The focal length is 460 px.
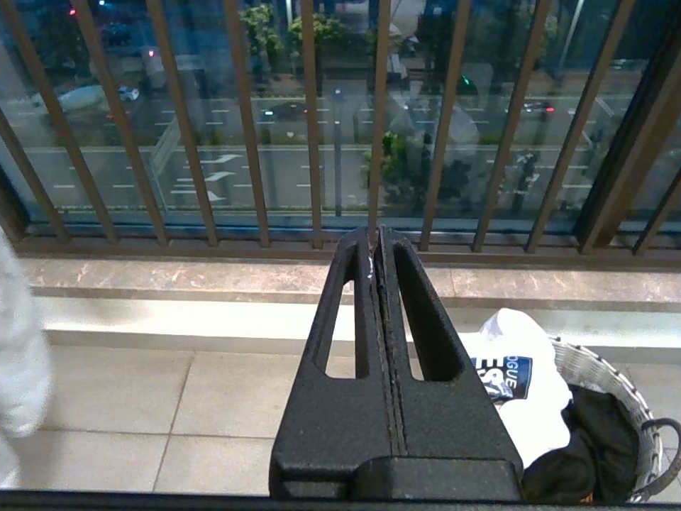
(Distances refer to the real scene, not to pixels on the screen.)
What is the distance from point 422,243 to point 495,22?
488 millimetres

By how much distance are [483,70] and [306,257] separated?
1.849 ft

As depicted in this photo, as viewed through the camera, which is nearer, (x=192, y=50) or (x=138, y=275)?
(x=192, y=50)

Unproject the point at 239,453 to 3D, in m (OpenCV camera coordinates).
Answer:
(-0.244, 0.477, 1.100)

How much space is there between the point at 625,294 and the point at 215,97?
101.2 centimetres

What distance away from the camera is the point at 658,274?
111.9cm

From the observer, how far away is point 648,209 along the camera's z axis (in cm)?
107.4

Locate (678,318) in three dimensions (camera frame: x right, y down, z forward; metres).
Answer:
(0.839, 0.156, 1.147)

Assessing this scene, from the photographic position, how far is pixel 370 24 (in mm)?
772

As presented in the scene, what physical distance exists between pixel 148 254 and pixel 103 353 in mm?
364

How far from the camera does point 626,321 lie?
1164 millimetres

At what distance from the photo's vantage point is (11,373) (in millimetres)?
668

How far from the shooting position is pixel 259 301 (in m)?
1.11

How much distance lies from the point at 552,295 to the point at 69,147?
3.673 ft

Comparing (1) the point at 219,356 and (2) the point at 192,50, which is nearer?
(2) the point at 192,50

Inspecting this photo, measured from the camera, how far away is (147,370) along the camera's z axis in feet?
4.06

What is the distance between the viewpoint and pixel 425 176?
100.5 cm

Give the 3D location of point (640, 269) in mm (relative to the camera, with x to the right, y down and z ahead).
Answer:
(727, 33, 1120)

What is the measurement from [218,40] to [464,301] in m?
0.76

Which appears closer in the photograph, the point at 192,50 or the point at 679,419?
the point at 192,50

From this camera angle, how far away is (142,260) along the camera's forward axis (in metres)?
1.15
